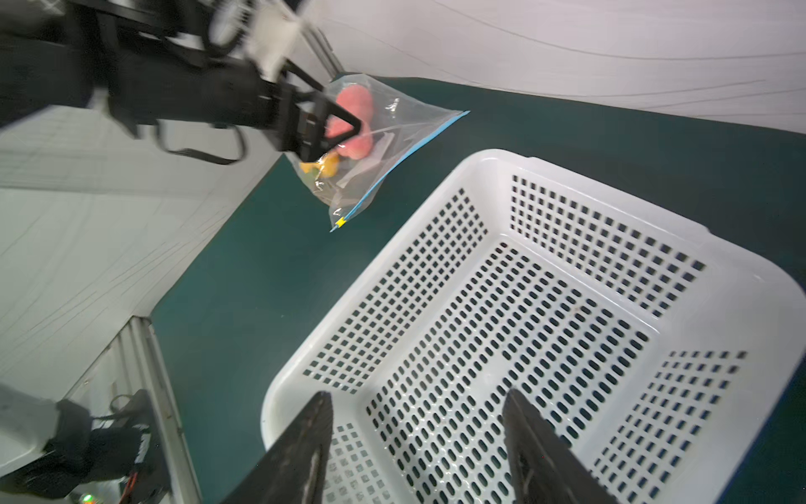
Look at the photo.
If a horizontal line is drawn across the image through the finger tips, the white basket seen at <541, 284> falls above it.
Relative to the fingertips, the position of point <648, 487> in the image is lower.
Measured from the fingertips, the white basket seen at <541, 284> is 273 millimeters away.
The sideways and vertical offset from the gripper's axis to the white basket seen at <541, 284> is 150 millimeters right and 91 millimeters down.
